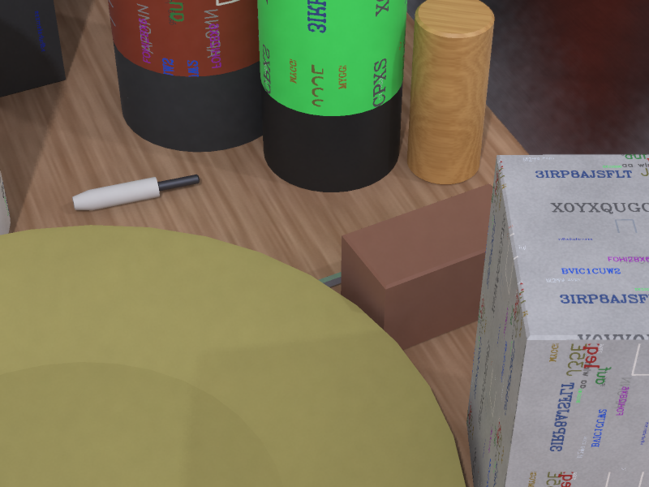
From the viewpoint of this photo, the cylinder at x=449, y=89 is 524 millimetres away.
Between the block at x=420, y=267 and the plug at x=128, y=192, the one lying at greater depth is the plug.
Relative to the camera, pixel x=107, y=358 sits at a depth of 477 millimetres.
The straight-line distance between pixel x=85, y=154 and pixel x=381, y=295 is 176 millimetres.
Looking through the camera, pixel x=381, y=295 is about 463 millimetres away.
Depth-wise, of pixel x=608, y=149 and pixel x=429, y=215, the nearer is pixel x=429, y=215.
